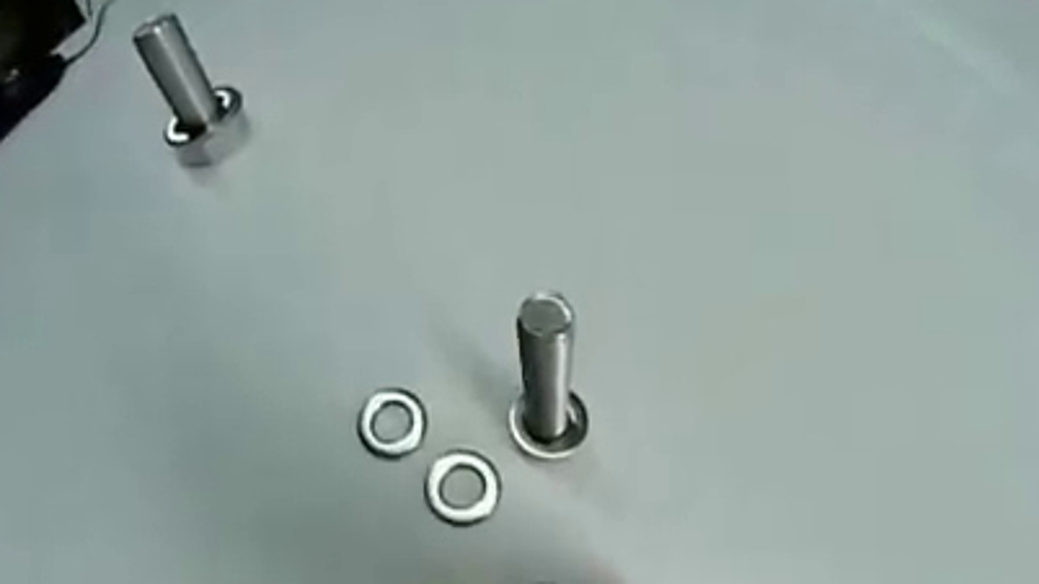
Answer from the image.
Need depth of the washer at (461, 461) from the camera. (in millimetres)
138 millimetres
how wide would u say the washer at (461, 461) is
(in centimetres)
1.9 centimetres
